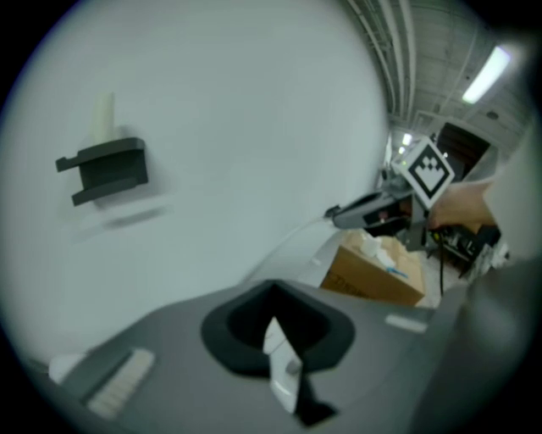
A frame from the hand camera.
- Distance of the spot at (351,259) from the lens, in cm?
- about 62.2 centimeters
- Distance of the spot at (208,175) from the lens, in cm?
- about 31.9 centimeters
- Distance of the spot at (318,172) from the lens, in cm?
- about 67.7 centimeters
- Distance of the spot at (164,175) from the lens, in cm?
- about 24.3 centimeters
- Distance of the spot at (235,254) from the lens, in cm?
- about 50.0 centimeters
